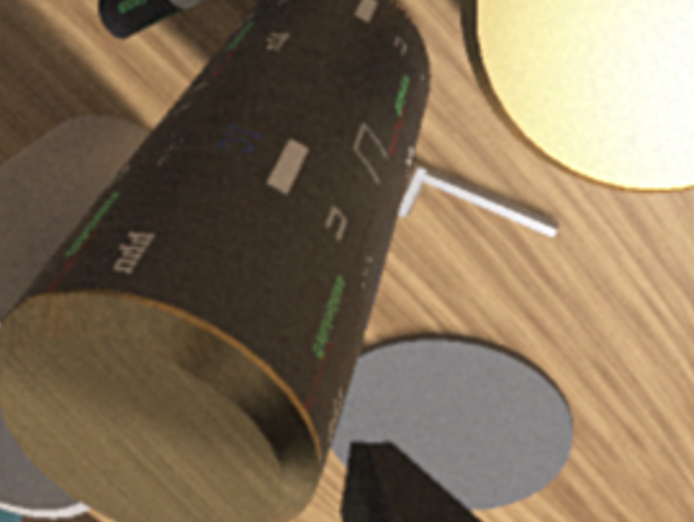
**Question:** I want to know how far the point at (687, 428) is from the camera. Round it.
**Answer:** 0.27 m.

**Question:** I want to know how far the can at (224, 276) is from the camera. Round it.
**Answer:** 0.10 m.

**Question:** I want to know how far the coaster at (461, 415) is from the camera. Round it.
**Answer:** 0.28 m.

**Question:** I want to know how far the hex key at (471, 196) is from the camera. Round it.
**Answer:** 0.23 m.

**Question:** I want to know how far the point at (291, 117) is from the camera. Round it.
**Answer:** 0.14 m.

